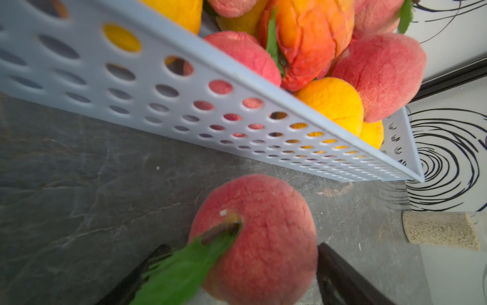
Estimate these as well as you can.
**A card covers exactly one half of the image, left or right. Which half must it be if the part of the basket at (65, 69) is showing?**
Right

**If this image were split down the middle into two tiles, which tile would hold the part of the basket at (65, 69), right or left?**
Left

